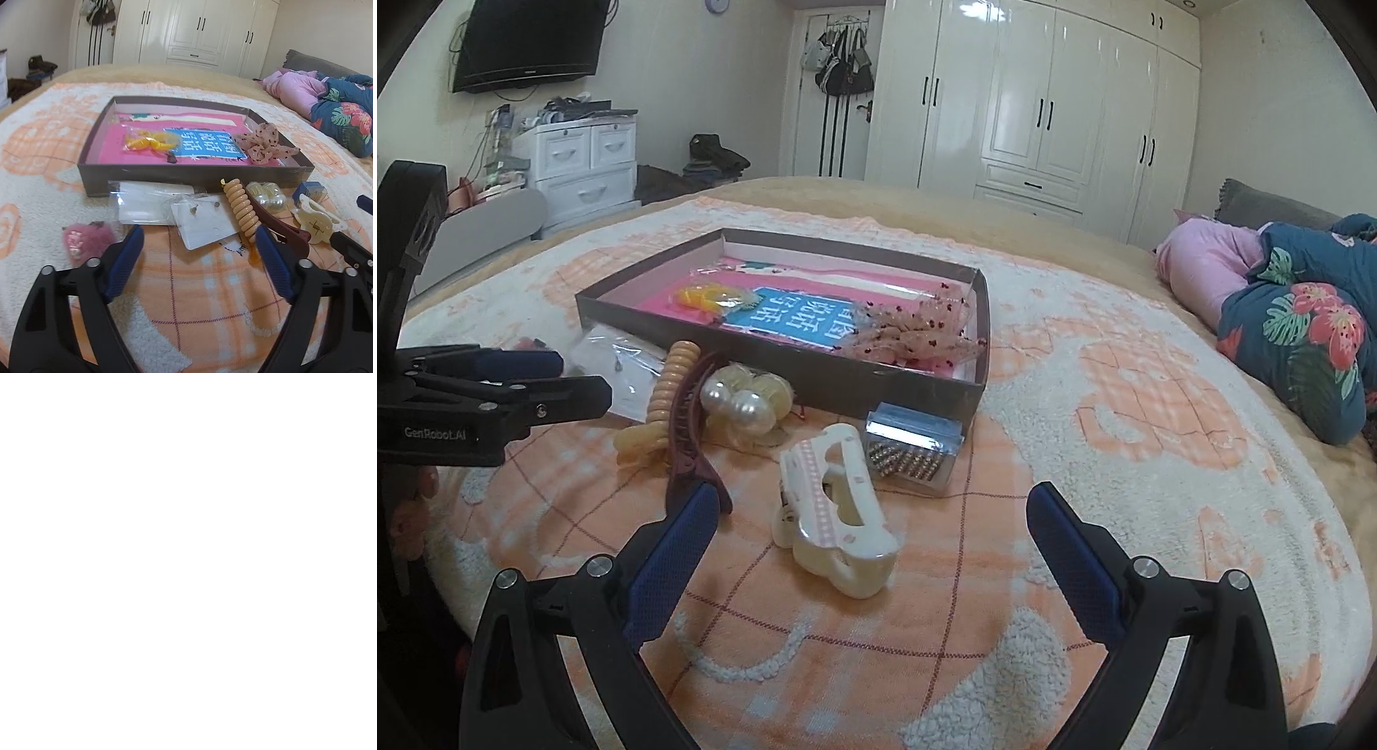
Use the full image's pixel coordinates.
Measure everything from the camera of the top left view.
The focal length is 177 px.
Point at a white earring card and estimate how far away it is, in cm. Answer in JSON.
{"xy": [208, 226], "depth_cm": 13.8}
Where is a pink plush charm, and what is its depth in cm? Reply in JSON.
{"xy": [87, 238], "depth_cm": 9.0}
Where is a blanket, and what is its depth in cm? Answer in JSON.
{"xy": [213, 301], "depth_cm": 10.3}
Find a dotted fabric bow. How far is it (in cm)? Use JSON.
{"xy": [265, 142], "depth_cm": 27.1}
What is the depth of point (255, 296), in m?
0.108
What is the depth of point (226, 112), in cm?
36.7
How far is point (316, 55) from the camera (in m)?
1.344
